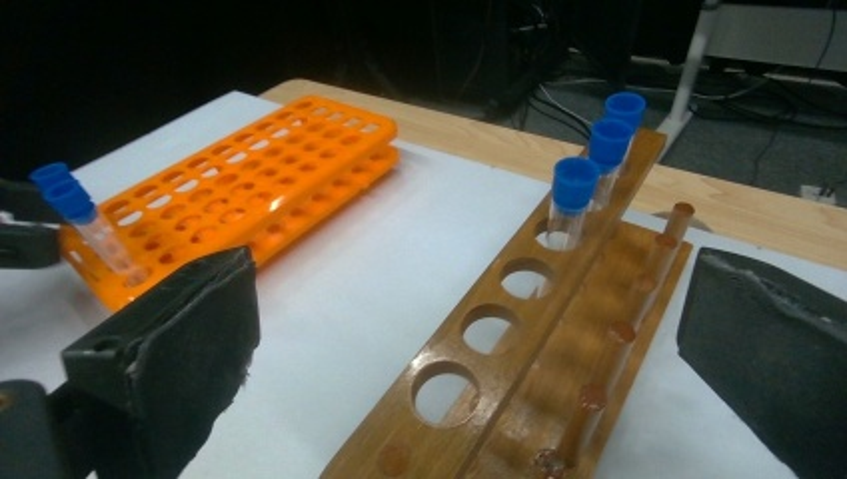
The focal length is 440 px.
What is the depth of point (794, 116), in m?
1.487
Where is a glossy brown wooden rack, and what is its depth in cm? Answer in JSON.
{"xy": [524, 424], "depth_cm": 20.3}
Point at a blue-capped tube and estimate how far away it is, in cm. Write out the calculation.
Position in the image: (574, 172)
Opposite edges: (552, 202), (585, 206)
Size in pixels = √((585 − 552)² + (206 − 202)²) = 33 px
True size ≈ 1.2 cm
Depth = focal length × true size / size in pixels = 440 × 1.2 / 33 = 16.0 cm
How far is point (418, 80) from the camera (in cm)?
152.5
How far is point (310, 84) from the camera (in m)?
0.624
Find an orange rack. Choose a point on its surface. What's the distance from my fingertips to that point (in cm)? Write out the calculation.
Where the fingertips would meet: pixel (457, 264), depth ≈ 11.2 cm
Orange rack: pixel (248, 194), depth ≈ 31.3 cm
Ahead = object depth − fingertip depth = 31.3 − 11.2 = 20.1 cm
Right of the fingertips ≈ -13.5 cm
Down from the fingertips ≈ -3.8 cm
Total distance = √(ahead² + right² + down²) = √(20.1² + (-13.5)² + (-3.8)²) = 24.5 cm
